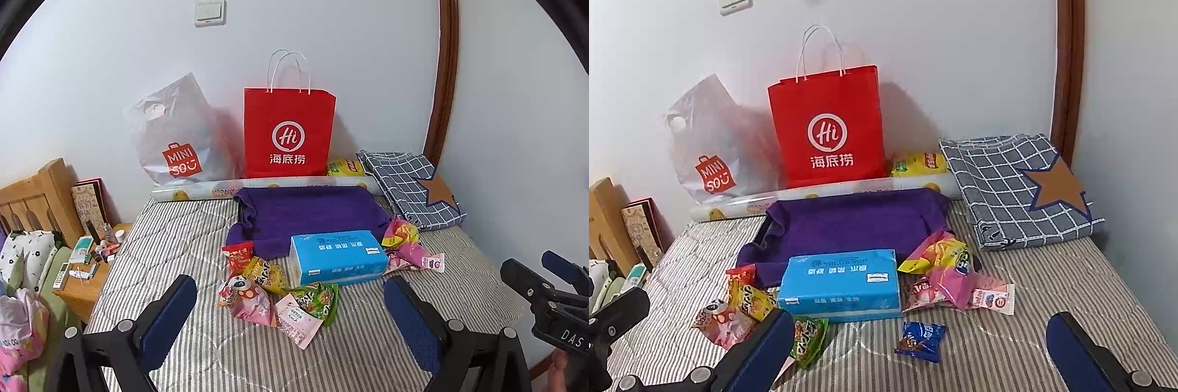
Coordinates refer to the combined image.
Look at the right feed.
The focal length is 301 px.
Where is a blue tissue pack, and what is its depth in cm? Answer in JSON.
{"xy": [841, 286], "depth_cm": 35.6}
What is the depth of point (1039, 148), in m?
0.639
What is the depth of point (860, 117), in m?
0.567
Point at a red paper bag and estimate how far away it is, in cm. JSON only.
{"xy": [831, 130], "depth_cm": 57.8}
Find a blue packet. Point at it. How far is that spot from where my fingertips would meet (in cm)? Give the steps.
Where the fingertips would meet: pixel (921, 308), depth ≈ 12.9 cm
Blue packet: pixel (921, 340), depth ≈ 33.3 cm
Ahead = object depth − fingertip depth = 33.3 − 12.9 = 20.4 cm
Right of the fingertips ≈ 0.2 cm
Down from the fingertips ≈ 9.7 cm
Straight-line distance = √(ahead² + right² + down²) = √(20.4² + 0.2² + 9.7²) = 22.6 cm
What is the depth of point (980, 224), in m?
0.490
